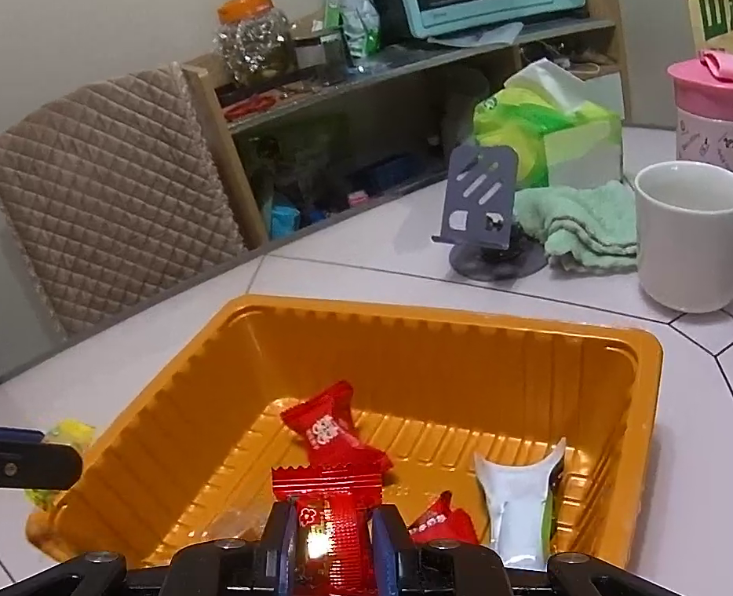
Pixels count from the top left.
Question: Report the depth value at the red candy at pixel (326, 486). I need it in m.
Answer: 0.137 m.

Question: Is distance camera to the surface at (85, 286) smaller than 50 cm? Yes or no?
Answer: No

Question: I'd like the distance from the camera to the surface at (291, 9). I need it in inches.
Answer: The camera is 48.8 in from the surface at (291, 9).

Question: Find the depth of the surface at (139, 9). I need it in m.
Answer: Approximately 1.115 m.

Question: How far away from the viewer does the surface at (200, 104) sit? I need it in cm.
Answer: I'd say 96.3 cm.

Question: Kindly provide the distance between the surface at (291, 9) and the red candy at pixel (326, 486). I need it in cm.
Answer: About 132.5 cm apart.

